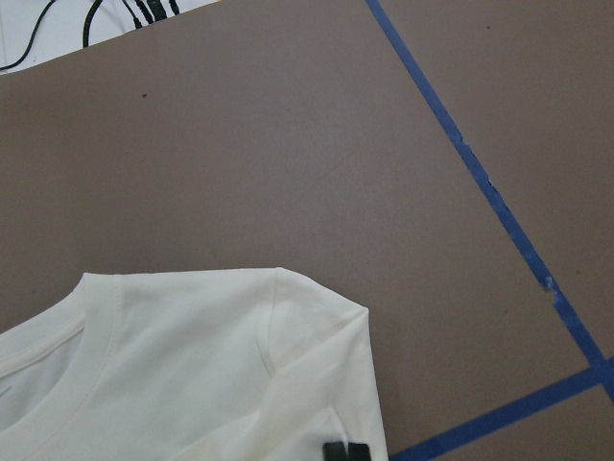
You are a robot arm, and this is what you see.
the spot at (x=596, y=30) depth from viewpoint = 36.4 centimeters.
point-to-point distance the spot at (x=88, y=357)–the spot at (x=193, y=245) = 9.9 centimeters.
the spot at (x=82, y=198) depth estimate = 34.1 centimeters.
